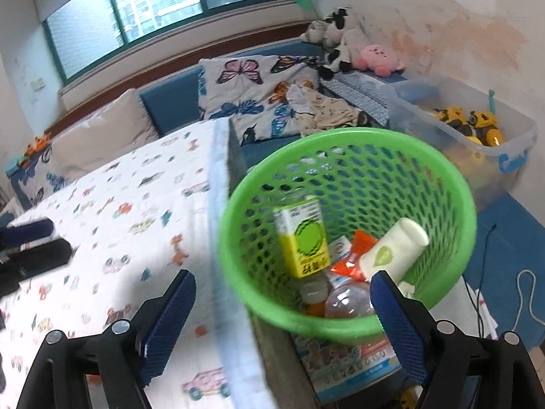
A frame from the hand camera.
As the camera sees it, getting the orange wrapper at pixel <350, 258> to the white paper cup at pixel <393, 250> takes a move of 0.04 m right, 0.02 m up and 0.06 m back.
In this photo, the way the white paper cup must go, left or right, to reach the yellow-green labelled bottle is left.
